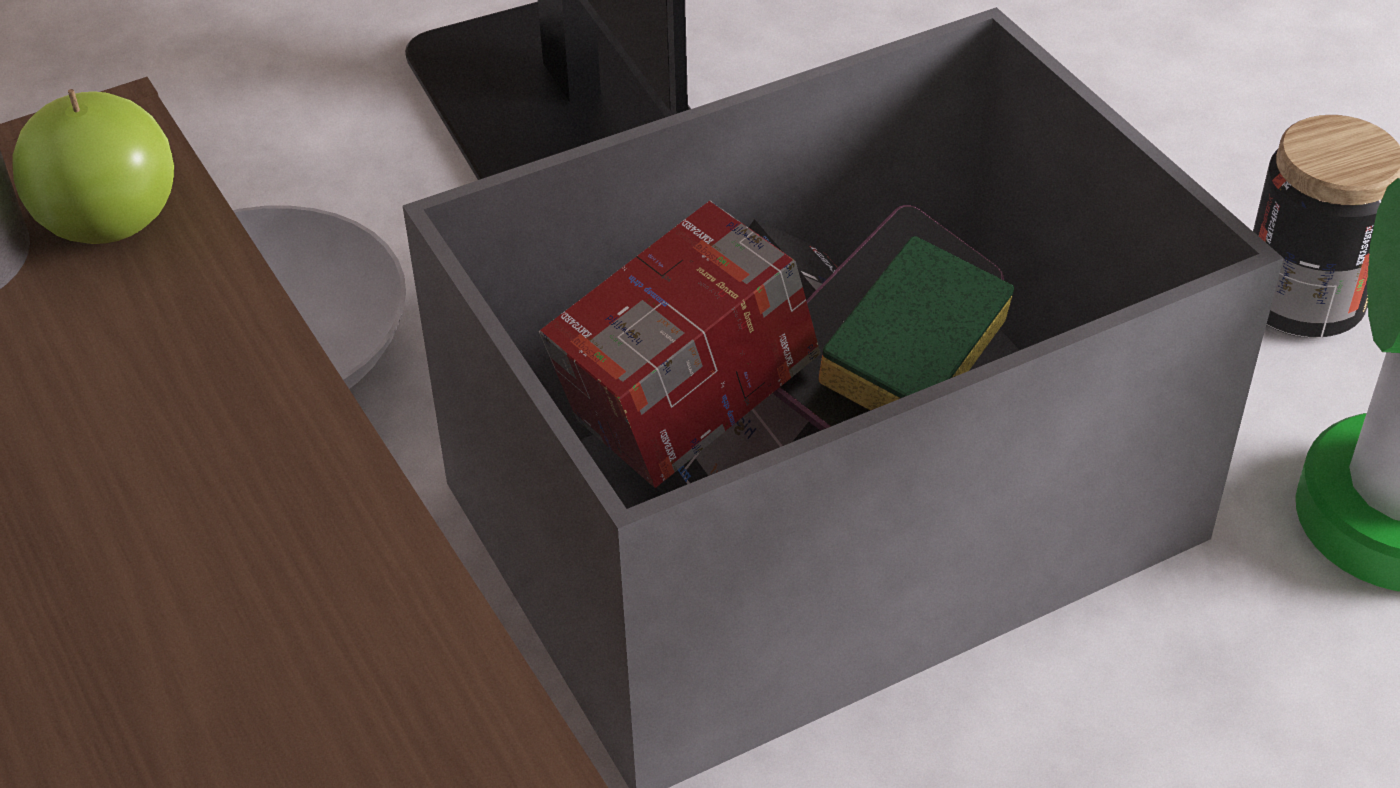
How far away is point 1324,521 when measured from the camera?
1.13m

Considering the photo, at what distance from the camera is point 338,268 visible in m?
1.30

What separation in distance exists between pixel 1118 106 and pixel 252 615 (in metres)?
0.94

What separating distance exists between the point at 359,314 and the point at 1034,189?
1.460ft

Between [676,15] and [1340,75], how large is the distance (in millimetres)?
596

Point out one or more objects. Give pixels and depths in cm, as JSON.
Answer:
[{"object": "box", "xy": [682, 341], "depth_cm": 95.9}, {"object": "jar", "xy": [1324, 220], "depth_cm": 119.9}]

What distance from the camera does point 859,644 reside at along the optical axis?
1.04 meters

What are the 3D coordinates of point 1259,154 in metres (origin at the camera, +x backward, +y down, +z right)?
(-1.411, -0.173, 0.405)

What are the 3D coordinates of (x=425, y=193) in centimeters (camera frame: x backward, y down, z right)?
(-139.5, -14.3, -19.6)

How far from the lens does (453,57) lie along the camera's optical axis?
1495 mm

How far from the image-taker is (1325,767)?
1040 millimetres

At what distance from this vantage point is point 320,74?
1499mm

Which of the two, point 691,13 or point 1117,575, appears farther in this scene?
point 691,13

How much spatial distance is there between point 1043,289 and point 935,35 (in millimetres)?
177

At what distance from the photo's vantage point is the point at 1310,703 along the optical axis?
1.07 metres

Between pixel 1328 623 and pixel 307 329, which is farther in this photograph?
pixel 1328 623

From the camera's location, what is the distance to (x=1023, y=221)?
1.20 metres

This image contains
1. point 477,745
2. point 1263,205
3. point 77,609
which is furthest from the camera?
point 1263,205
